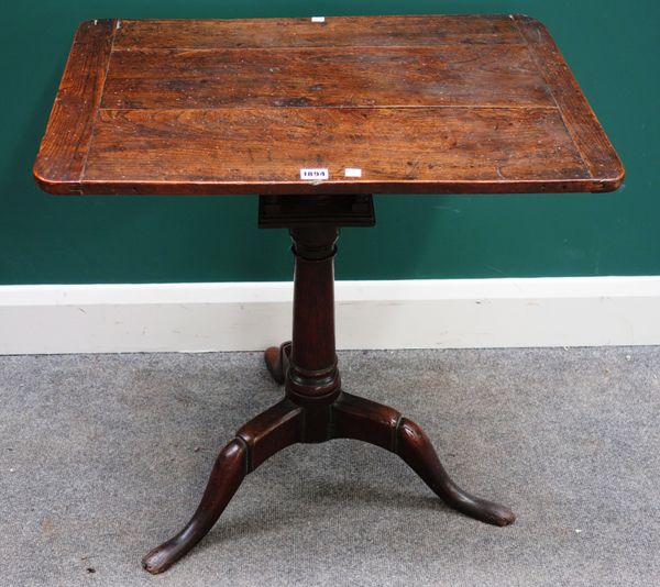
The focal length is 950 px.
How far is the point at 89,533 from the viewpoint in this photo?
1692 mm

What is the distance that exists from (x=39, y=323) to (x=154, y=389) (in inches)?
11.5

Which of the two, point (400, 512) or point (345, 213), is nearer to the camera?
point (345, 213)

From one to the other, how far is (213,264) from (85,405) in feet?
1.30

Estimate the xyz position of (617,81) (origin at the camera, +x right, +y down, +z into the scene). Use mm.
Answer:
(558, -411, 1833)

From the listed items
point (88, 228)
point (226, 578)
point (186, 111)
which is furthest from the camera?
point (88, 228)

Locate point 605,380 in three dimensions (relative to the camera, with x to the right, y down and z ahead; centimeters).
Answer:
(60, 19, 207)

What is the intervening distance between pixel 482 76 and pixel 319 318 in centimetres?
49

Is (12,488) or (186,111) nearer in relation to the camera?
(186,111)

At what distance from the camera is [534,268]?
2.04 m

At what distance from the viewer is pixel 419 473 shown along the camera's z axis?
1.72 m

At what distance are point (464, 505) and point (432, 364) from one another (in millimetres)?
438

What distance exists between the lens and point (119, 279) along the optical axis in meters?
2.01

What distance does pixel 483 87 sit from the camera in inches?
55.1

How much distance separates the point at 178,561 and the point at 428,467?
471 mm

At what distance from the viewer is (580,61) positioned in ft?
5.92

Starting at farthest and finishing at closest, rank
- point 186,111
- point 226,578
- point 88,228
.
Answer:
point 88,228
point 226,578
point 186,111

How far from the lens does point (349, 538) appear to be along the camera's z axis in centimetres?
170

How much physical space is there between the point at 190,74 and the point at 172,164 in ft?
0.81

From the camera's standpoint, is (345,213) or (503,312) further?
(503,312)

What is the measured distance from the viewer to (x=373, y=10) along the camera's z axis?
1745 mm

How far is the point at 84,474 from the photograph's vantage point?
1806 mm

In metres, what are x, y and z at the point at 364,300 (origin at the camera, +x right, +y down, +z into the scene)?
(0.08, 0.02, 2.05)
